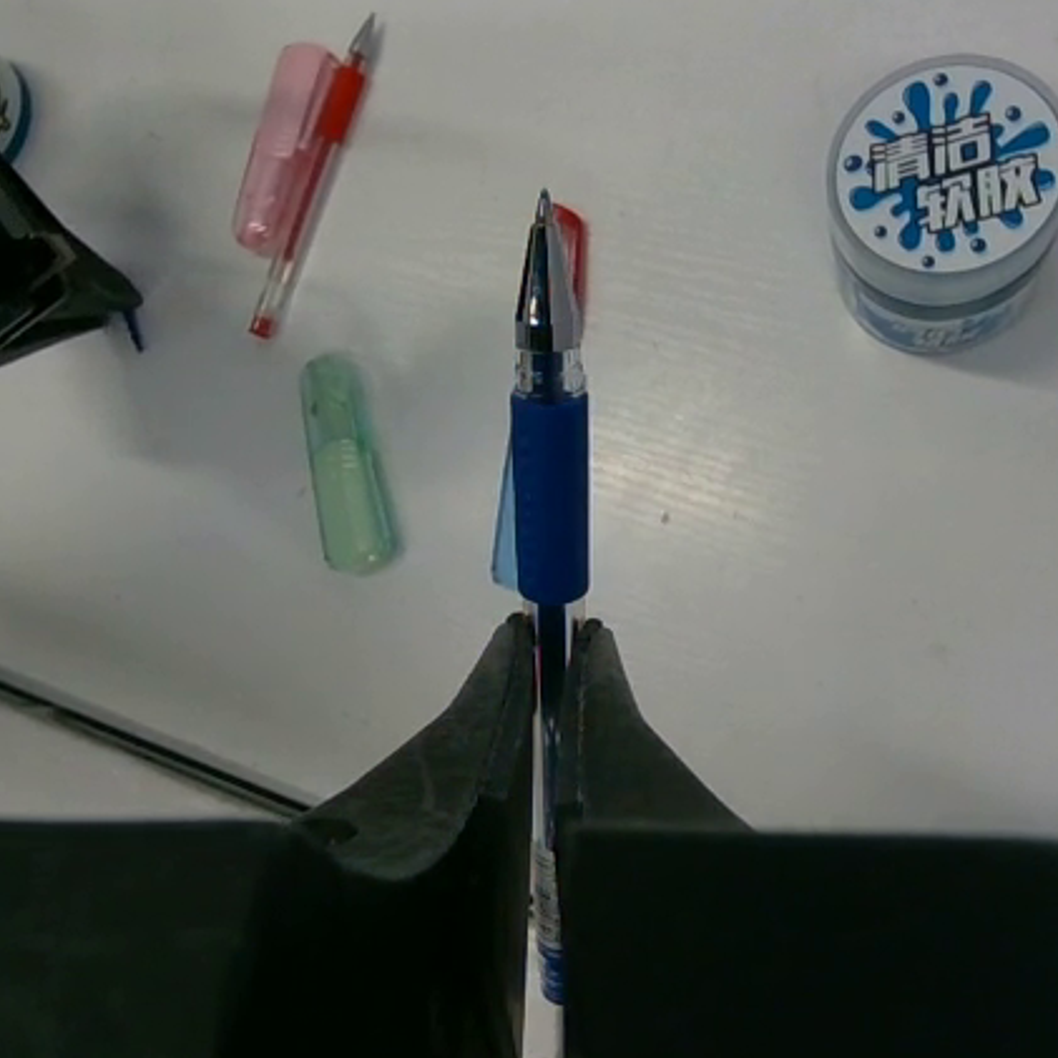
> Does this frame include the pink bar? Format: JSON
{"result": true}
